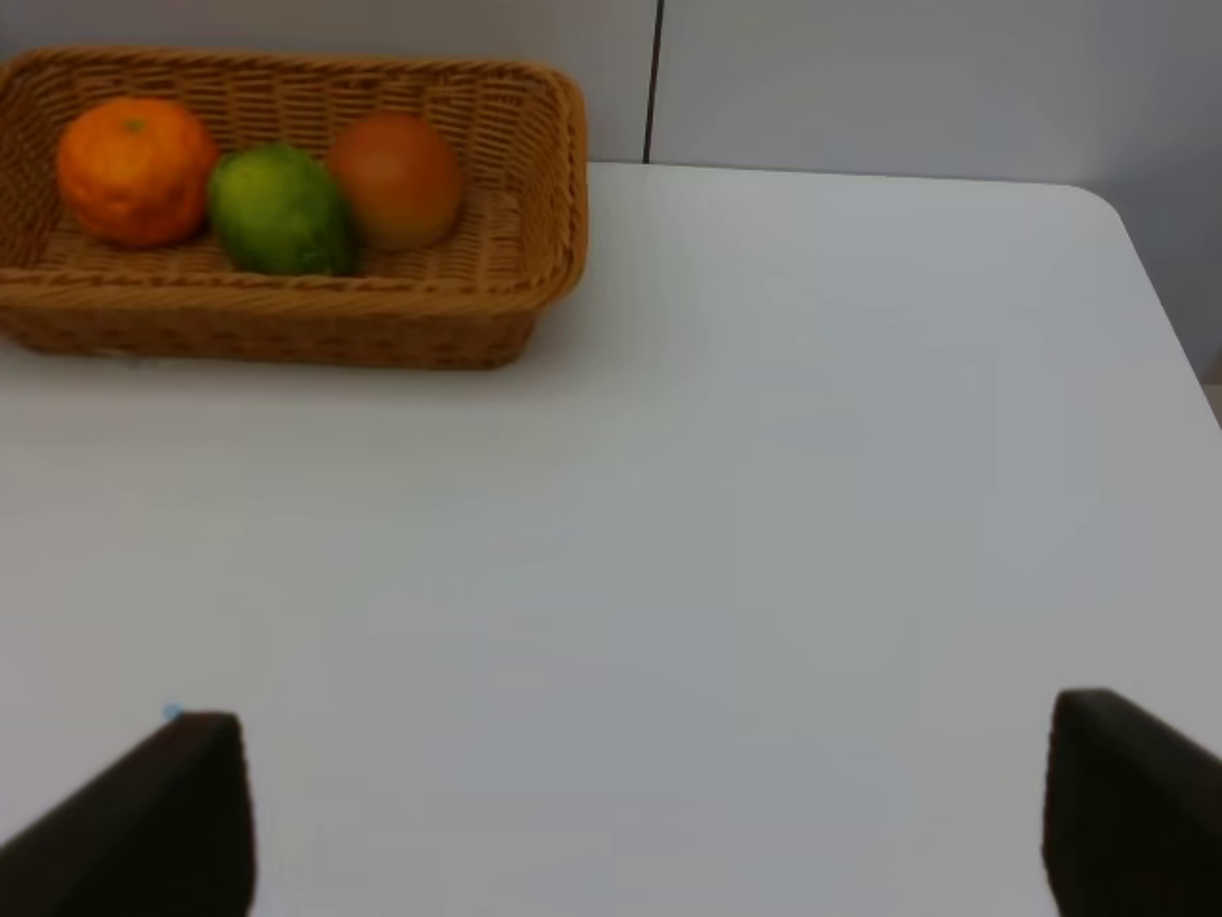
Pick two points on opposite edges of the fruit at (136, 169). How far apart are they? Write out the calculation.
Real span ≈ 7.0 cm
Edge pixels: (136, 98), (136, 245)
Span in the image = 245 − 98 = 147 px
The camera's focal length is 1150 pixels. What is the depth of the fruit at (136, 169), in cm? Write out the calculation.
Depth = focal length × real span / span in the image = 1150 × 7.0 / 147 = 54.8 cm
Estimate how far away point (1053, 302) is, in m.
0.609
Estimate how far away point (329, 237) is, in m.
0.531
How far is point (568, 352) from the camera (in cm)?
56.3
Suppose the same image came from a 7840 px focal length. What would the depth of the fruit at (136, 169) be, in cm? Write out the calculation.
Depth = focal length × real span / span in the image = 7840 × 7.0 / 147 = 373.3 cm
